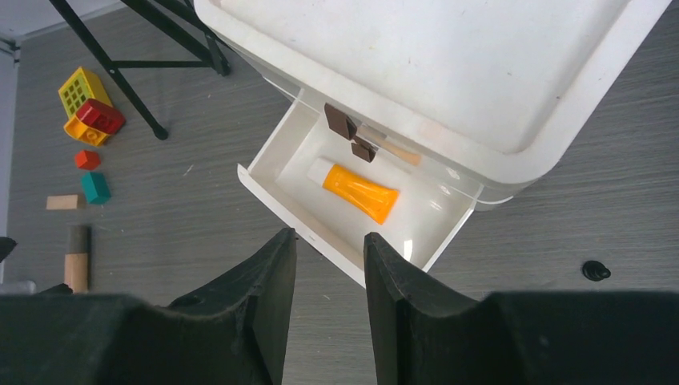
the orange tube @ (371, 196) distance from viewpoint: 0.428 meters
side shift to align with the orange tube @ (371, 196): 0.048 meters to the right
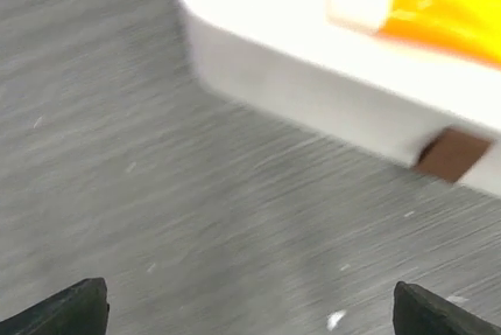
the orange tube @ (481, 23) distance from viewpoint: 0.252 meters
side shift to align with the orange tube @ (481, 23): 0.116 meters to the right
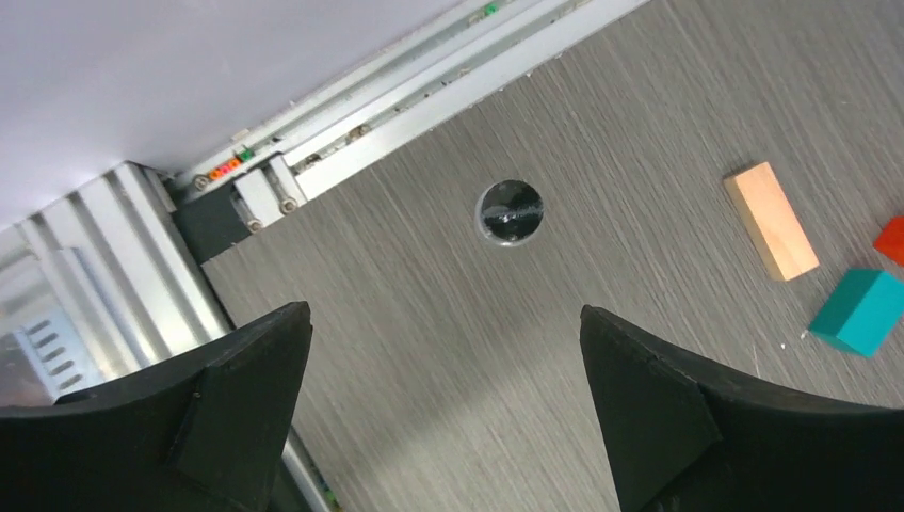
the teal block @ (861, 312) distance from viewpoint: 0.280 meters
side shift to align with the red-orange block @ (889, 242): 0.285 meters to the right
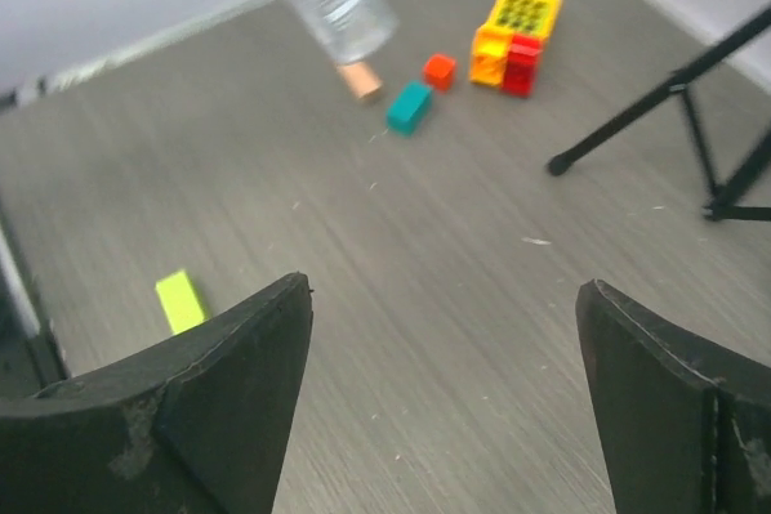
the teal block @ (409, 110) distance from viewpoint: 0.539 meters
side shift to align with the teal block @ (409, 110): 0.038 meters to the left
